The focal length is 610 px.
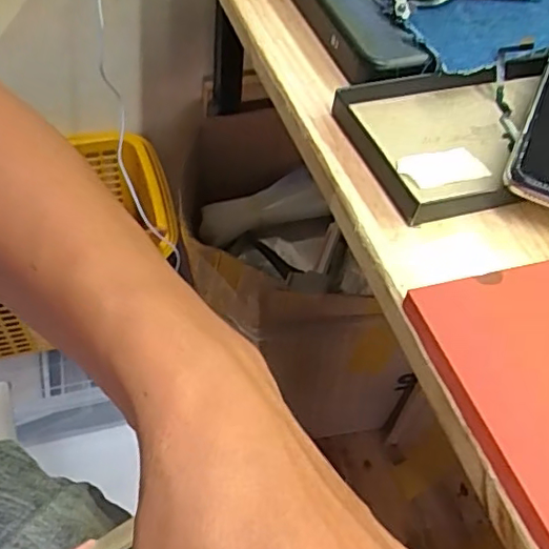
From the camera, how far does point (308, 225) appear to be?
87.8cm

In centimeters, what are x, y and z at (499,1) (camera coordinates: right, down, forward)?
(13.7, -16.7, 39.8)

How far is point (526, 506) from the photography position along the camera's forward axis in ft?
0.71

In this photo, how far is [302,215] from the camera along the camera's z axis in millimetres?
883

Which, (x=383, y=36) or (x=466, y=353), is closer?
(x=466, y=353)

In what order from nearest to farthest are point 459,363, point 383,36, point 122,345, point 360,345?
point 122,345 → point 459,363 → point 383,36 → point 360,345

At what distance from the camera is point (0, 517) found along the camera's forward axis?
0.32 metres

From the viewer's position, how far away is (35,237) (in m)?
0.22

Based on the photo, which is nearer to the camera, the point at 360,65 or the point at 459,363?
the point at 459,363

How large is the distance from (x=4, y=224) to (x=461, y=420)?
0.19 m

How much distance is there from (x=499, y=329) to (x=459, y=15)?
0.22 metres

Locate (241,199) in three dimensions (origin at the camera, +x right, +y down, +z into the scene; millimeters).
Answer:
(-50, -108, 894)

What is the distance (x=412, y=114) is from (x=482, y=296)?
0.14 meters

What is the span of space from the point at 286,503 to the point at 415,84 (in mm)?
281

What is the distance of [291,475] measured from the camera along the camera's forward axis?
0.543 ft

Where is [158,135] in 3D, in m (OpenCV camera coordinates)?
(-0.185, -0.219, 0.964)

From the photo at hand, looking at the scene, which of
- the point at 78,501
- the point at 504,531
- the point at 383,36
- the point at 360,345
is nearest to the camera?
the point at 504,531

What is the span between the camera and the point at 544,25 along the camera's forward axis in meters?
0.39

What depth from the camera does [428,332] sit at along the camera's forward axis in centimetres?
26.5

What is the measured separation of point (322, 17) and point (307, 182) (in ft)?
1.64

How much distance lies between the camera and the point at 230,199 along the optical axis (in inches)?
34.94

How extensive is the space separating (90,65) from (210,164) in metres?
0.20

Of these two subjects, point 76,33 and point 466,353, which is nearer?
point 466,353
